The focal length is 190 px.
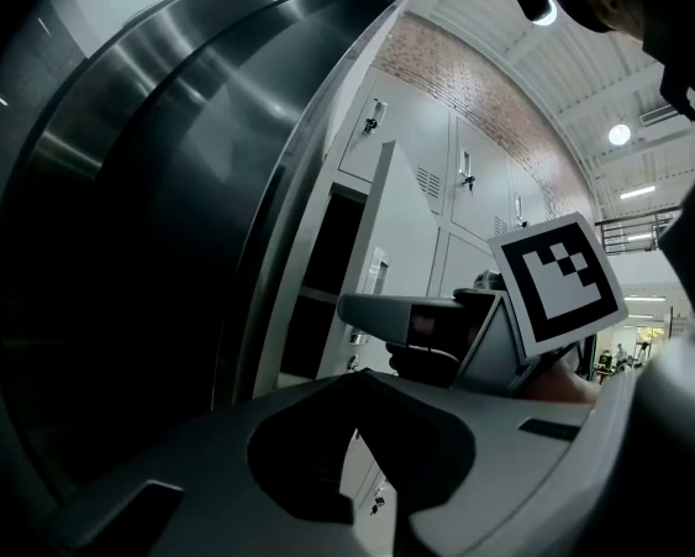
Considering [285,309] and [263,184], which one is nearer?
[263,184]

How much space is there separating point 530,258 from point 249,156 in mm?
215

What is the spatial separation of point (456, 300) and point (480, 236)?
0.454 metres

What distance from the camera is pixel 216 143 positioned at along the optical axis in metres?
0.131

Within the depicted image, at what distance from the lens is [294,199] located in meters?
0.313

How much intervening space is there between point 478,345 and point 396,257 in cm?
16.7

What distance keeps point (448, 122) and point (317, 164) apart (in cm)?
45.9

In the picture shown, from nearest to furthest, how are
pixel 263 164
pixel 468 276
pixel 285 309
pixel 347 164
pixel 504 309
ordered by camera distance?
pixel 504 309 → pixel 263 164 → pixel 285 309 → pixel 347 164 → pixel 468 276

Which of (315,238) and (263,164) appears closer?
(263,164)

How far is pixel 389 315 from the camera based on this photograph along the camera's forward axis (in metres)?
0.120

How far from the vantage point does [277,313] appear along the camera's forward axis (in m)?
0.304

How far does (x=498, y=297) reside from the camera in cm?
7.5

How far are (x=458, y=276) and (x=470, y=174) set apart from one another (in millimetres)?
310

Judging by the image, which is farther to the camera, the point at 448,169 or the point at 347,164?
the point at 448,169

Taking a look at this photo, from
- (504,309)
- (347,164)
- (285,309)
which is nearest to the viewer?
(504,309)

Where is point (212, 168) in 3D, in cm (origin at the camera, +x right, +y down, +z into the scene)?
(-11.9, -9.6, 13.1)

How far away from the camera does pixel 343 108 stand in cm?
33.8

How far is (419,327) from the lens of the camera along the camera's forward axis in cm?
10.8

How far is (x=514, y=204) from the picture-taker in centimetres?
47.9

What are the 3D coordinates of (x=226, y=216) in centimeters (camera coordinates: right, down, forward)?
(-9.9, -5.0, 13.4)

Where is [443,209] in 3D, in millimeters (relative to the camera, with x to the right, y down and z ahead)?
(228, -167, 397)

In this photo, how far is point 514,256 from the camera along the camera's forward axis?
0.076 metres

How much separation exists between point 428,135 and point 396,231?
41.1cm
